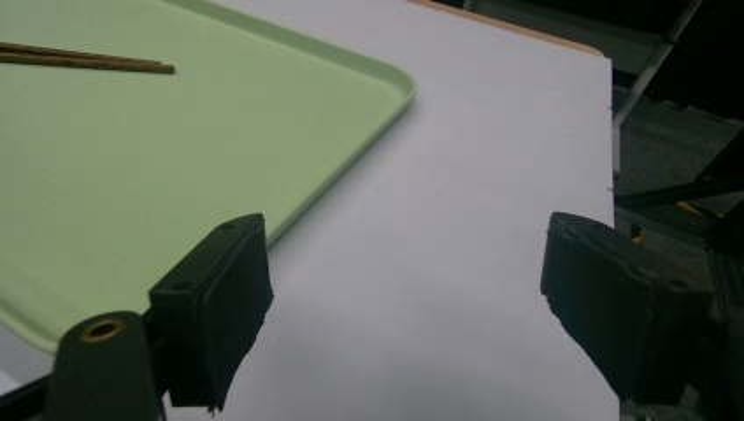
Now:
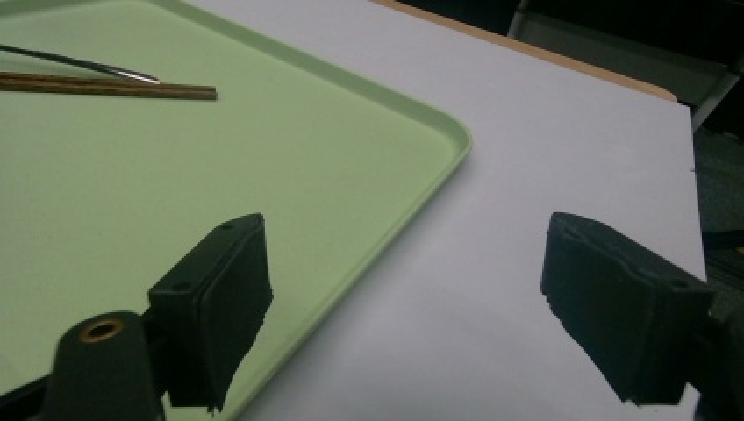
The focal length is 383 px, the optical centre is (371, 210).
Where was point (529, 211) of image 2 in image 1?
[468, 146]
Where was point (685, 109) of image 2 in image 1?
[607, 61]
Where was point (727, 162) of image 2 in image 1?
[667, 126]
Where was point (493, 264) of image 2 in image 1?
[437, 186]
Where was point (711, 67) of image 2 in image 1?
[647, 38]
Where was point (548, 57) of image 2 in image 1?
[489, 23]
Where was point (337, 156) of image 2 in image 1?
[295, 109]
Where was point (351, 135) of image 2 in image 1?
[307, 91]
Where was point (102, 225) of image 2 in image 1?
[78, 172]
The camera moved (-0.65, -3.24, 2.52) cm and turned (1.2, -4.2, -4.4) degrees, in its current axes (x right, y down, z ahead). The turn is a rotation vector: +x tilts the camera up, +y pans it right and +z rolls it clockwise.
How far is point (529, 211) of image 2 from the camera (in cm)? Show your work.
In image 1: (468, 146)
Lens distortion: small
Without the rotation = (468, 146) rotated by (-1.2, 4.2, 4.4) degrees = (503, 162)
Disparity in y = 162 − 211 = -49 px
Pixels from centre = 162 − 210 = -48 px
Depth = (focal length × move down − pixels from centre × move ahead) ÷ disparity = (383 × (-3.24) − (-48) × 2.52) ÷ (-49) = (-1240.92 − (-120.96)) ÷ (-49) = -1119.96 ÷ (-49) = 22.9 cm
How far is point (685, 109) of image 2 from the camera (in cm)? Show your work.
In image 1: (607, 61)
Lens distortion: small
Without the rotation = (607, 61) rotated by (-1.2, 4.2, 4.4) degrees = (657, 83)
Disparity in x = 657 − 685 = -28 px
Pixels from centre = 657 − 371 = 286 px
Depth = (focal length × move right − pixels from centre × move ahead) ÷ disparity = (383 × (-0.65) − 286 × 2.52) ÷ (-28) = (-248.95 − 720.72) ÷ (-28) = -969.67 ÷ (-28) = 34.6 cm
